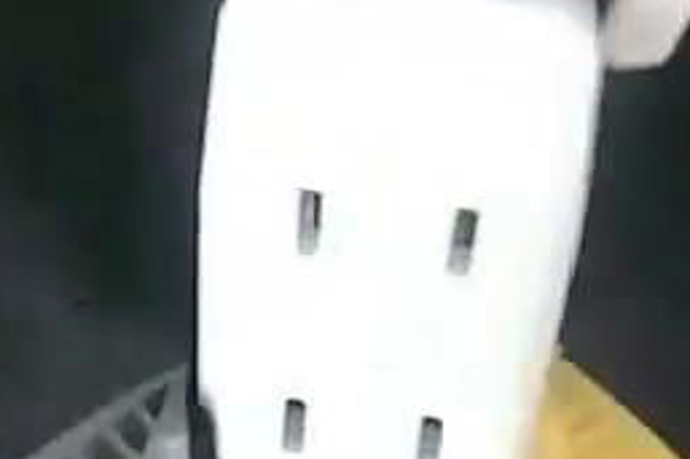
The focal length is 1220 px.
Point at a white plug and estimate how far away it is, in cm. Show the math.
Position in the image: (406, 52)
Edge pixels: (205, 145), (586, 191)
Size in the image = sqrt((586 - 205)^2 + (191 - 145)^2) = 384 px
Actual size ≈ 2.9 cm
Distance = focal length * actual size / size in the image = 1220 * 2.9 / 384 = 9.2 cm
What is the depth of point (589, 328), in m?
0.130
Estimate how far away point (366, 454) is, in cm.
10.8
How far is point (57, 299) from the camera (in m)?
0.123
